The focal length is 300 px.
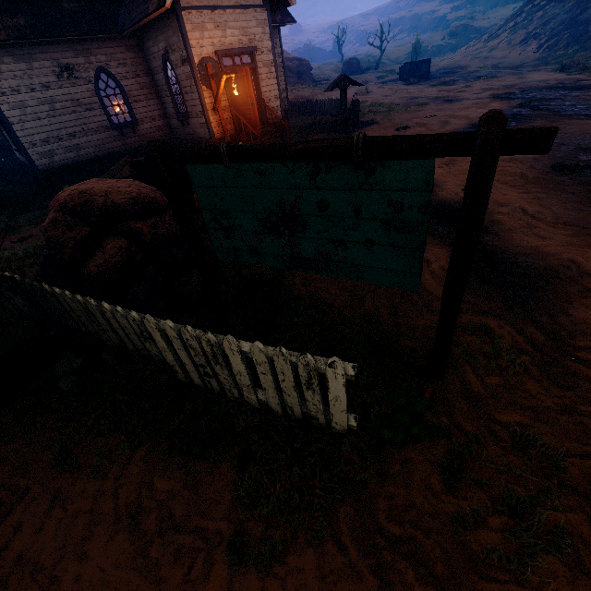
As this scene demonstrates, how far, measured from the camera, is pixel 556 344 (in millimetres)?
3215

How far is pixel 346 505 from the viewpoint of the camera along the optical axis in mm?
2291

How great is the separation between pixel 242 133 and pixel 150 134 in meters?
5.02

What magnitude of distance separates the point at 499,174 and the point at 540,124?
239 inches

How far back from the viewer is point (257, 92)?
13.0 m

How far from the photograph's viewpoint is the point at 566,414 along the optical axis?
2625mm

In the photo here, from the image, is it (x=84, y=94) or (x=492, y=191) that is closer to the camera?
(x=492, y=191)

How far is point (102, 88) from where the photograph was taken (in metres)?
19.9

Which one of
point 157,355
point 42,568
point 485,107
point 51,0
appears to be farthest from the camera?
point 485,107

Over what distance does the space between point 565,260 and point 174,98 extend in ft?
49.5

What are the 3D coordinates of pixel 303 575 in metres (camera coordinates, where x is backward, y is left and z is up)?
(-2.03, -0.05, -1.93)

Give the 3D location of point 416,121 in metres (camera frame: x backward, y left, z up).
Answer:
(-14.35, -5.90, 8.45)

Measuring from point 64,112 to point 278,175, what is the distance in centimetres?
1449

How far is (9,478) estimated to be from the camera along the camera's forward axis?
2893 millimetres

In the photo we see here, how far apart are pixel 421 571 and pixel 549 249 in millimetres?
4805

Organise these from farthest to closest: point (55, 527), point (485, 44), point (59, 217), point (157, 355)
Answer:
point (485, 44)
point (59, 217)
point (157, 355)
point (55, 527)

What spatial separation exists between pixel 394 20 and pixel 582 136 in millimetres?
91359

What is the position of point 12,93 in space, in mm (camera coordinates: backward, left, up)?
(-10805, 10349, 7378)

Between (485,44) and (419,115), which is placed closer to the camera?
(419,115)

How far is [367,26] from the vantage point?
3091 inches

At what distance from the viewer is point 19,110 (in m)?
11.1

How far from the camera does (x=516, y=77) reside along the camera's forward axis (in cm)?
2328

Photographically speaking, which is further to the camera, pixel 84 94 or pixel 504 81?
pixel 504 81
